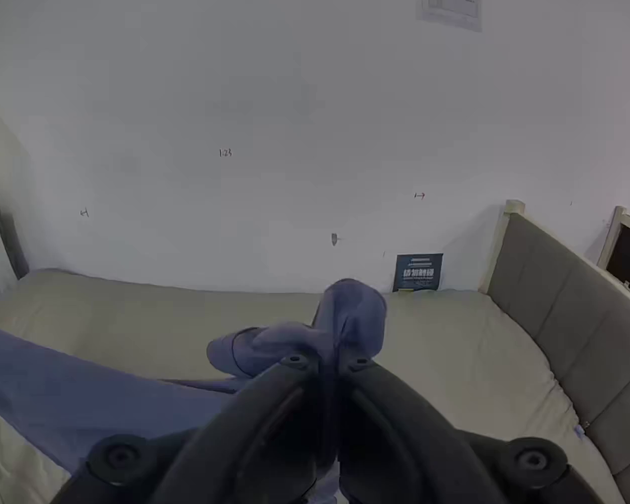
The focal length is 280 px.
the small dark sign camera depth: 98.7 cm
